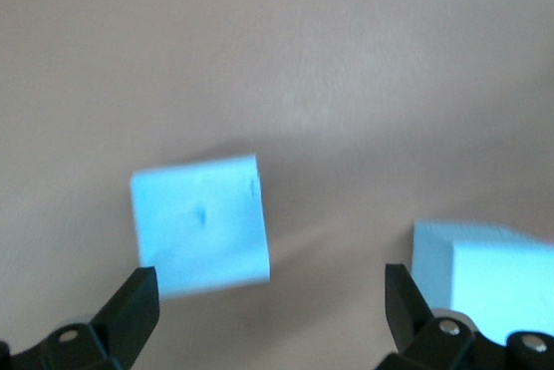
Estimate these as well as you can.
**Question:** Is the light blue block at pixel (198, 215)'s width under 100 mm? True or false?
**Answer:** True

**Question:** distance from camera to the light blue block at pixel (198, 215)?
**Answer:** Somewhere near 7 in.

